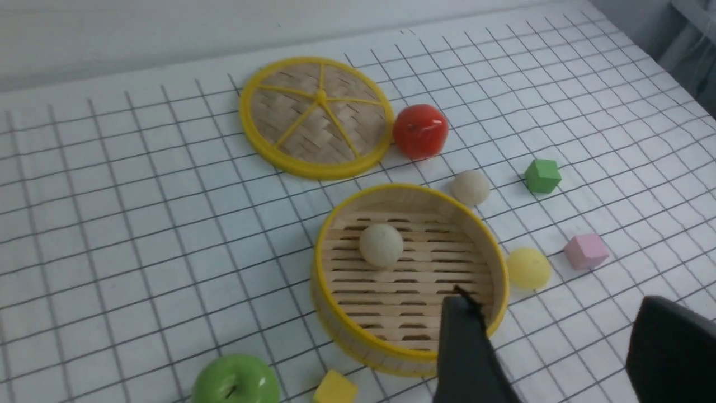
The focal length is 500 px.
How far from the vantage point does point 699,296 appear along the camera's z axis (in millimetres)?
694

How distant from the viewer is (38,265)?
21.75 inches

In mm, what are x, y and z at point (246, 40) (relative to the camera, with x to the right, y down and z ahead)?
(-177, -258, 781)

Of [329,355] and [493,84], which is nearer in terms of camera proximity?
[329,355]

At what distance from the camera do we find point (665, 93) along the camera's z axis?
93.2cm

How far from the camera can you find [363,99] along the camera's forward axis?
2.426ft

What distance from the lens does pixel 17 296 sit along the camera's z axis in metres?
0.53

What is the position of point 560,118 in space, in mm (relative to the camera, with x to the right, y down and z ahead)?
(332, -149, 842)

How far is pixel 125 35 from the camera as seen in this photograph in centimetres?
69.3

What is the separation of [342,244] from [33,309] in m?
0.33

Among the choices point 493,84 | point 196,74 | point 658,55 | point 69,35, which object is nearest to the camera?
point 69,35

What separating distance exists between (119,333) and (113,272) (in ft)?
0.24

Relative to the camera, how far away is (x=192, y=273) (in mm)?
579

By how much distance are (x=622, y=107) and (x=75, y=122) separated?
0.86 m

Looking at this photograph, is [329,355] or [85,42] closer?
[329,355]

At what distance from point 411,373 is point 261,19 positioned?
0.55m

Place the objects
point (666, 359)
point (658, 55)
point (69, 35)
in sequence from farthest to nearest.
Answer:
1. point (658, 55)
2. point (69, 35)
3. point (666, 359)

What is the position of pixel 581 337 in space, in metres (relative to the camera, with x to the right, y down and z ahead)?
(0.269, 0.158, 0.620)

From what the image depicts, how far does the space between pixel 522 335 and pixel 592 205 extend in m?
0.26

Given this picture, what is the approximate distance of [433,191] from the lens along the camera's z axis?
60.5cm

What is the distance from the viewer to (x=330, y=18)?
816mm

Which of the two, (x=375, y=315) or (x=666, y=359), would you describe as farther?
(x=375, y=315)

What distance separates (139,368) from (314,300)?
7.53 inches
